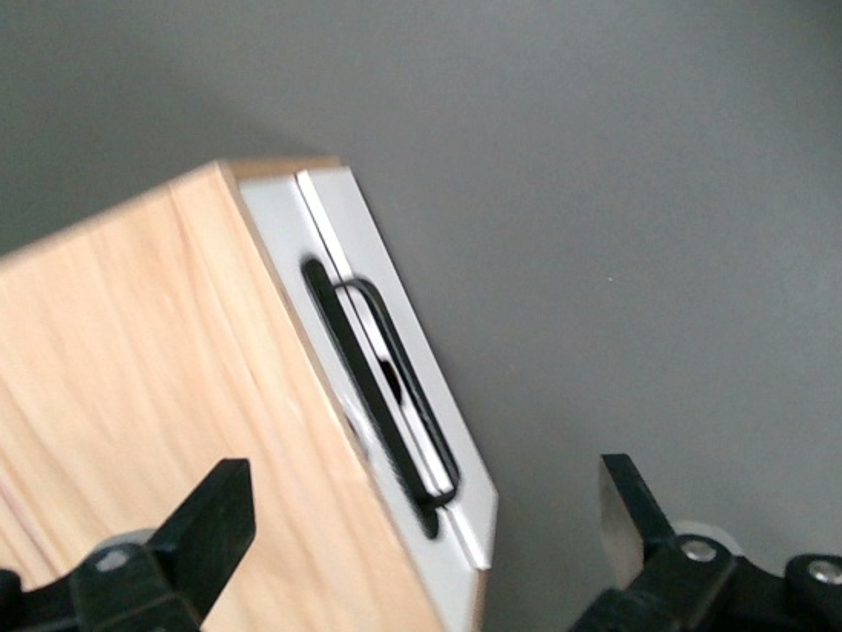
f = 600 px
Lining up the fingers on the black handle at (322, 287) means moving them 0.079m left and 0.033m up.
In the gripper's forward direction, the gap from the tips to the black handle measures 0.212m.
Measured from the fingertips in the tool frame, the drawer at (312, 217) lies 0.096m left, 0.077m up and 0.256m forward.
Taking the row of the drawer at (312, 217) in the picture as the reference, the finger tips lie below it.
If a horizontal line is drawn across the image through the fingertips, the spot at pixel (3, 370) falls above it.
